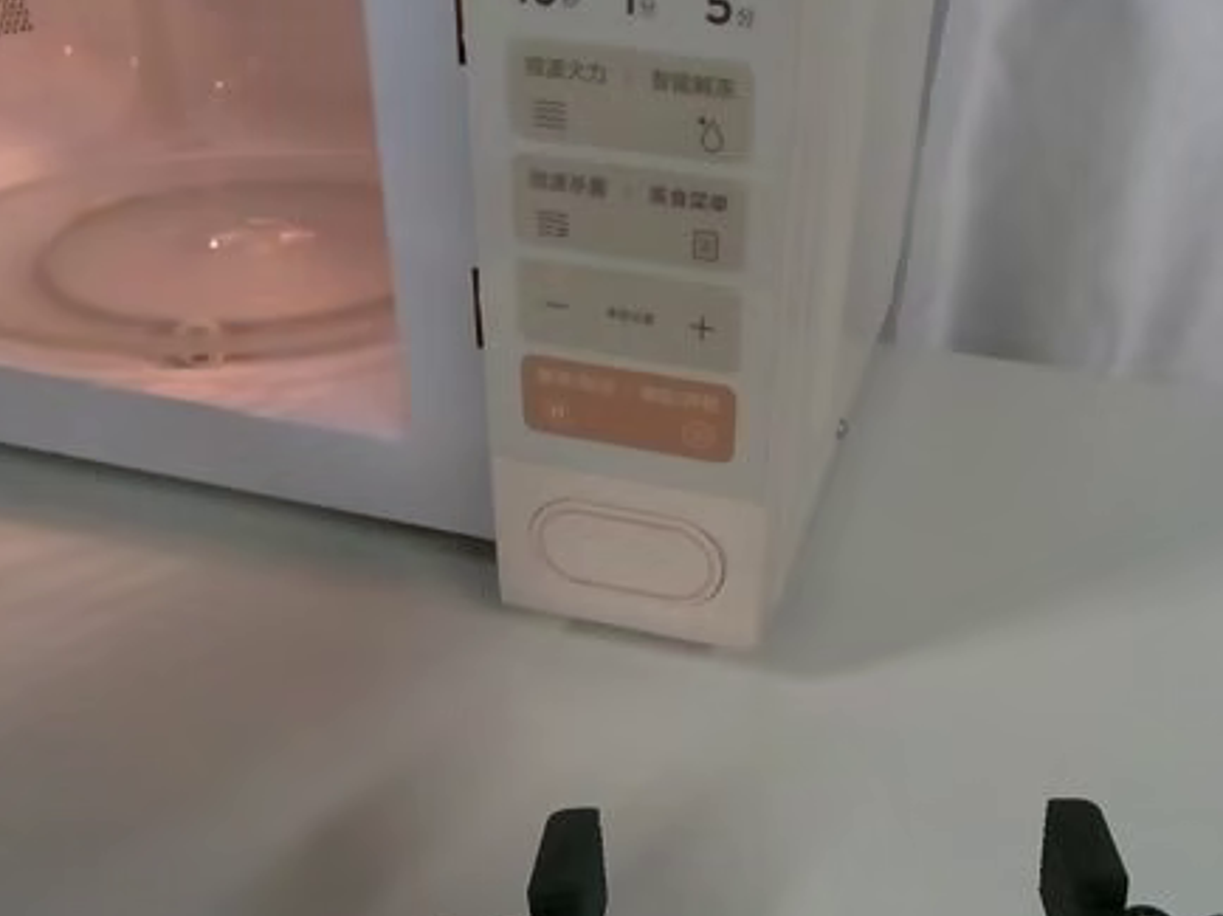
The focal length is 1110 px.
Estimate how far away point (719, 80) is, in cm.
24.6
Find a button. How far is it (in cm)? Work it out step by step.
Location: (663, 559)
Endpoints: (535, 534), (726, 571)
Size in pixels = √((726 − 535)² + (571 − 534)²) = 195 px
True size ≈ 5.7 cm
Depth = focal length × true size / size in pixels = 1110 × 5.7 / 195 = 32.4 cm
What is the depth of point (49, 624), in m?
0.33
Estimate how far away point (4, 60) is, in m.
0.53
